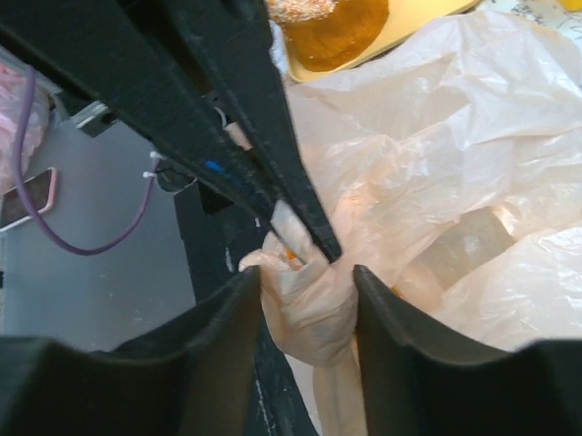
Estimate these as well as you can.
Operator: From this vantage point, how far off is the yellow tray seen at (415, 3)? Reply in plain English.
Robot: Its depth is about 397 mm.
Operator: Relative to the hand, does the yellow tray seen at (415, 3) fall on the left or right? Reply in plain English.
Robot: Easy: right.
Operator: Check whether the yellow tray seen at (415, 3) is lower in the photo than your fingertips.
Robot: No.
